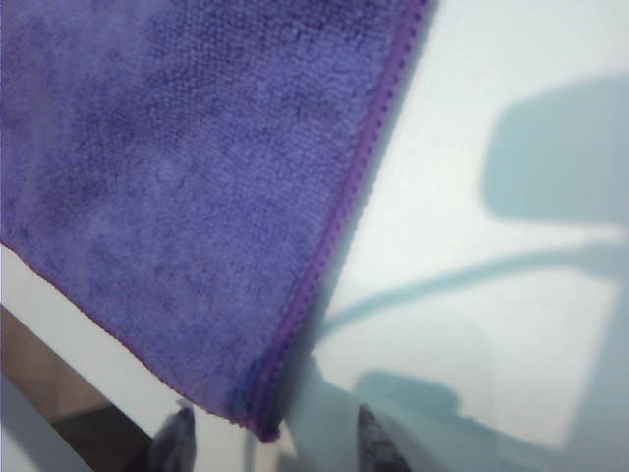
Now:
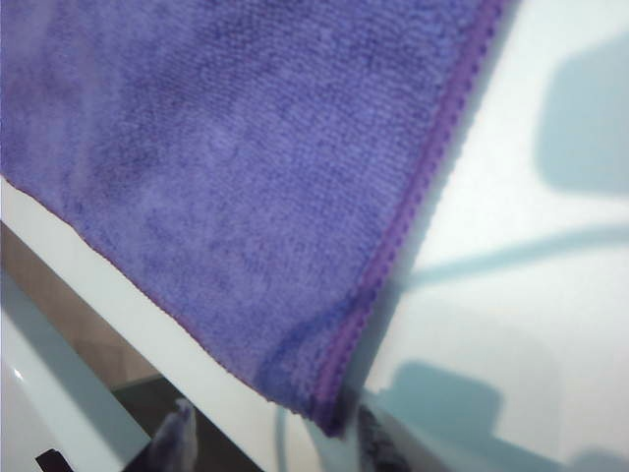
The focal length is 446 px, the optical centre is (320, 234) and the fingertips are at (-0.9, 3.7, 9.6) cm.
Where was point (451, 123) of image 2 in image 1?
[362, 166]
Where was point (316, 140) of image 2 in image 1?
[254, 175]
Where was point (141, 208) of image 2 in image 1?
[87, 234]
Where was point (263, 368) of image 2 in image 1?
[204, 382]
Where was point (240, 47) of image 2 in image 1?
[186, 92]
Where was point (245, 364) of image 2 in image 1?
[187, 379]
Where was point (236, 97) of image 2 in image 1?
[182, 135]
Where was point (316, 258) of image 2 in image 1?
[254, 279]
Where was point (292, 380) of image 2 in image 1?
[230, 390]
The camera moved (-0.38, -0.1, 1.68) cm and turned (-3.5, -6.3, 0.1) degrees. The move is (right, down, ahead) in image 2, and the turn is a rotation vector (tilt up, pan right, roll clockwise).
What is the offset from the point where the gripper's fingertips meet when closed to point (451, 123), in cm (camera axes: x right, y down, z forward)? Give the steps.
Same point in image 1: (362, 166)
Lens distortion: small
With the camera's turn undone = (362, 166) rotated by (3.5, 6.3, -0.1) degrees = (413, 136)
Shift in x = 413 − 451 = -38 px
Pixels from centre = 413 − 320 = 93 px
Depth = (focal length × move right − pixels from centre × move ahead) ÷ shift = (446 × (-0.38) − 93 × 1.68) ÷ (-38) = (-169.48 − 156.24) ÷ (-38) = -325.72 ÷ (-38) = 8.6 cm
Right of the camera = (x − centre x) × depth ÷ focal length = (451 − 320) × 8.6 ÷ 446 = 2.5 cm
Down from the camera = (y − centre y) × depth ÷ focal length = (123 − 234) × 8.6 ÷ 446 = -2.1 cm
From the fingertips = (right, down, depth) − fingertips = (2.5, -2.1, 8.6) − (-0.9, 3.7, 9.6) = (3.4, -5.8, -1.0) cm
Is that point where the fingertips would close? no
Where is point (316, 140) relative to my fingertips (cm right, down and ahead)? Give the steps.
Same point in image 1: (254, 175)
Lens distortion: small
With the camera's turn undone = (254, 175) rotated by (3.5, 6.3, -0.1) degrees = (303, 148)
Shift in x = 303 − 316 = -13 px
Pixels from centre = 303 − 320 = -17 px
Depth = (focal length × move right − pixels from centre × move ahead) ÷ shift = (446 × (-0.38) − (-17) × 1.68) ÷ (-13) = (-169.48 − (-28.56)) ÷ (-13) = -140.92 ÷ (-13) = 10.8 cm
Right of the camera = (x − centre x) × depth ÷ focal length = (316 − 320) × 10.8 ÷ 446 = -0.1 cm
Down from the camera = (y − centre y) × depth ÷ focal length = (140 − 234) × 10.8 ÷ 446 = -2.3 cm
From the fingertips = (right, down, depth) − fingertips = (-0.1, -2.3, 10.8) − (-0.9, 3.7, 9.6) = (0.8, -6.0, 1.2) cm
Is that point where the fingertips would close? no
